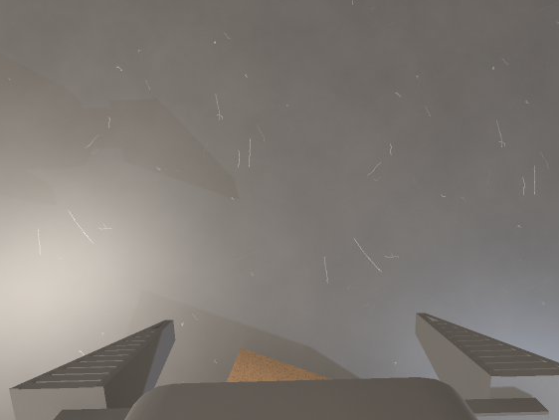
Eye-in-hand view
range point 51,243 to point 418,367 (mm)	271
viewer distance to point 88,272 (mm)	237
point 172,236 distance to camera (mm)	237
dist point 172,236 to point 6,328 (mm)	132
distance camera to point 51,243 (mm)	240
